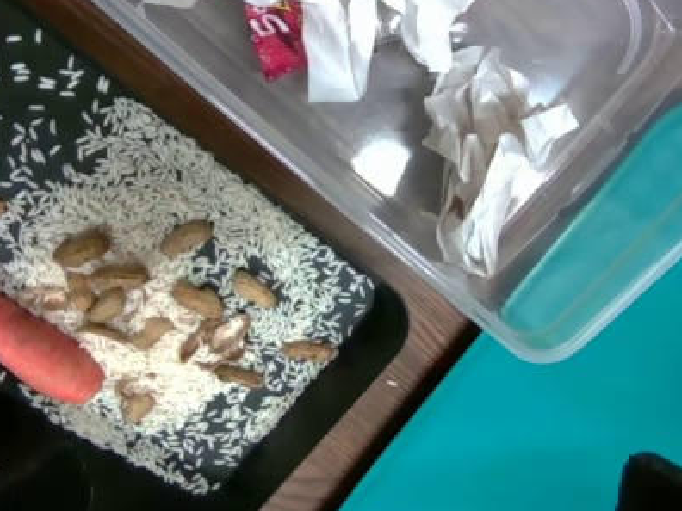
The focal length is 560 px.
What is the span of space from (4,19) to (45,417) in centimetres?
19.8

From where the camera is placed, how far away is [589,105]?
28.7cm

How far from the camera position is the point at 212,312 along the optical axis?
0.290 metres

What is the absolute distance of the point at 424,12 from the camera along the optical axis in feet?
0.724

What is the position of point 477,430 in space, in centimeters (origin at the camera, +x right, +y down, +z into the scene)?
(8.4, 10.8, 33.7)

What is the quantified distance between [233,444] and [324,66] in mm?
214

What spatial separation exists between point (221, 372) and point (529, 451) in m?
0.198

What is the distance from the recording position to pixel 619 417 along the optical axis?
0.345 m

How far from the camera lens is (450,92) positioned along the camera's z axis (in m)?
0.247

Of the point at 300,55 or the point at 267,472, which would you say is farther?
the point at 267,472

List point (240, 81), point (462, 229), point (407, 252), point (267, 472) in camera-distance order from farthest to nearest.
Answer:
point (267, 472) → point (240, 81) → point (462, 229) → point (407, 252)

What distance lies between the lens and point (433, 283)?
0.207m

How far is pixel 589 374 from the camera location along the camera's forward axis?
33.4cm

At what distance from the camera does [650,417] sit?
0.348 metres

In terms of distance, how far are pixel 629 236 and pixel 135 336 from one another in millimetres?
235

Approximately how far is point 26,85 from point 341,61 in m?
0.146

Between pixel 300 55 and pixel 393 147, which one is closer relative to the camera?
pixel 300 55

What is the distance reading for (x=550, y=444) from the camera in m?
0.345

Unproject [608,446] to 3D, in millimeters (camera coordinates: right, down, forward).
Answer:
(173, 123, 350)

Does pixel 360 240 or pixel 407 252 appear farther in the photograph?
pixel 360 240

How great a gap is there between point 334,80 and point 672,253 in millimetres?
150

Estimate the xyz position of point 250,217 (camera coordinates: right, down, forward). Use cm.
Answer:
(-4.5, -1.9, 28.6)

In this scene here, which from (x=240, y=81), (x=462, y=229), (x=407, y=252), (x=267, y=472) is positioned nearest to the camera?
(x=407, y=252)
